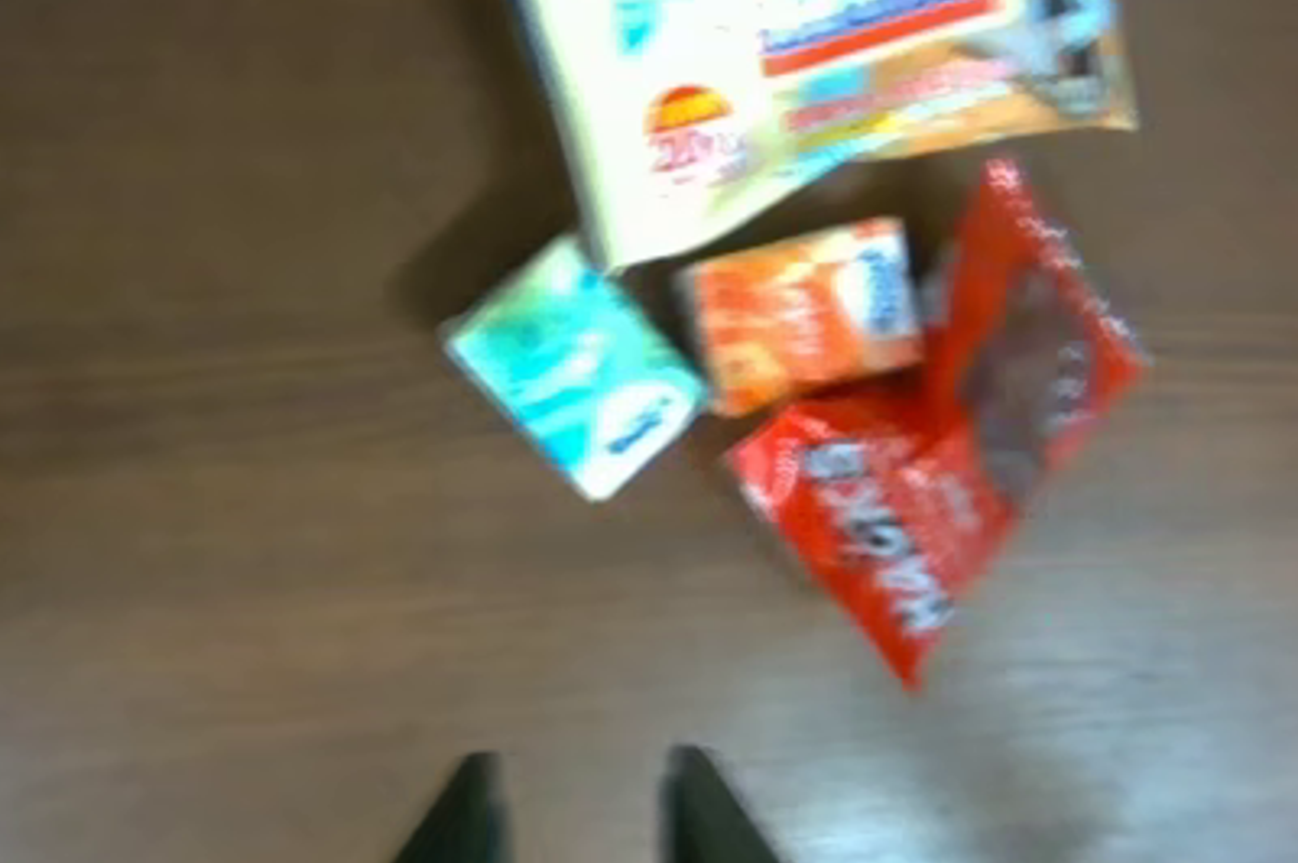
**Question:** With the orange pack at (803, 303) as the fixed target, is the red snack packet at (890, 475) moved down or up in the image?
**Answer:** Up.

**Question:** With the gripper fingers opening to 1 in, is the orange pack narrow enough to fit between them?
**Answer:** No.

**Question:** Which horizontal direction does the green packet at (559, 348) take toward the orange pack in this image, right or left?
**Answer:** Right.

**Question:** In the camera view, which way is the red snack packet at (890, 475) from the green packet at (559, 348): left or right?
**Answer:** Right.

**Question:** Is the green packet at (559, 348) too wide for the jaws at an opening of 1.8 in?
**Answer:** Yes.

